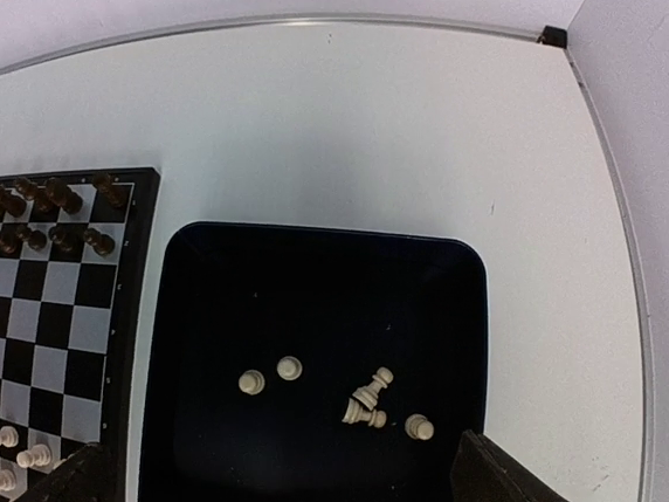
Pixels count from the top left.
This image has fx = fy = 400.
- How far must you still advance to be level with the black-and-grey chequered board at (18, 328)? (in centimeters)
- The black-and-grey chequered board: 15 centimetres.
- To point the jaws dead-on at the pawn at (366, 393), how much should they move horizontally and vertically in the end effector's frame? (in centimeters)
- The in-plane displacement from the gripper axis to the pawn at (366, 393) amounts to 5 centimetres right and 9 centimetres down.
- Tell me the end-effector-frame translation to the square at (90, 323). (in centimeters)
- Go 13 centimetres left, 6 centimetres down and 15 centimetres forward.
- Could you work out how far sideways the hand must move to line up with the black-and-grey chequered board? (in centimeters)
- Around 20 centimetres left.
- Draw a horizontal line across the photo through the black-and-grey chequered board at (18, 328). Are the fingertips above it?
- No.
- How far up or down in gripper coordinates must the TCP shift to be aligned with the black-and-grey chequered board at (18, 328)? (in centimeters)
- Go 7 centimetres down.
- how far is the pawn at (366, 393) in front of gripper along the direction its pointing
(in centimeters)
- About 11 centimetres along the axis.
